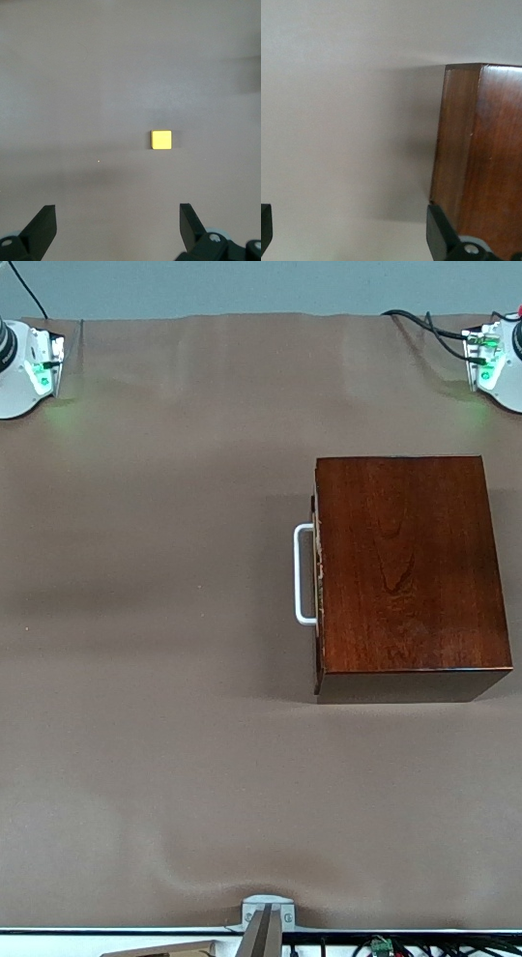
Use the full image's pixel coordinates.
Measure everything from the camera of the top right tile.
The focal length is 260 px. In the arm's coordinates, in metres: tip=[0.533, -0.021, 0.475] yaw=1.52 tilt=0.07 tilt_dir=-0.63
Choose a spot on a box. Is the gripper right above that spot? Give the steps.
Box: pixel (513, 158)
Going straight down, the gripper lands at: (369, 115)
Error right in the picture ~ 0.239 m
Error up in the picture ~ -0.044 m
Picture right, in the arm's axes = (cos(yaw), sin(yaw)) = (cos(1.52), sin(1.52)) = (0.051, 0.999)
Picture up, in the arm's axes = (-sin(yaw), cos(yaw)) = (-0.999, 0.051)
Move = error right * picture right + error up * picture up = 0.239 * (0.051, 0.999) + (-0.044) * (-0.999, 0.051) = (0.056, 0.237) m
New position = tip + move = (0.533, -0.021) + (0.056, 0.237) = (0.589, 0.216) m
Length of the move = sqrt(0.056**2 + 0.237**2) = 0.244 m
Lined up (within 0.02 m)? 0.244 >= 0.02, so no
